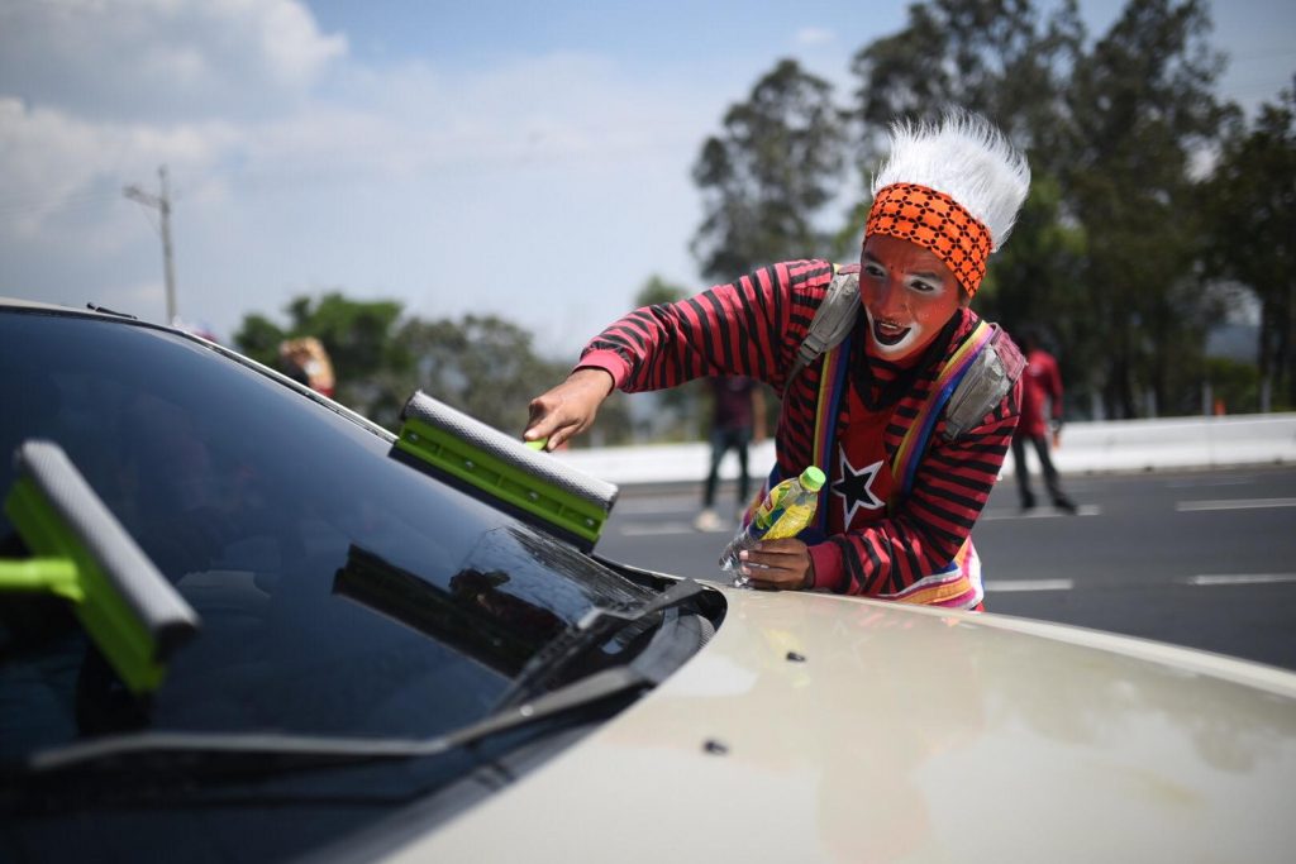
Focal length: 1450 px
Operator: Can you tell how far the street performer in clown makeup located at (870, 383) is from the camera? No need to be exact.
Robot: 219 cm
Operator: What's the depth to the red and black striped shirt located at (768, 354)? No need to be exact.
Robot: 225 cm
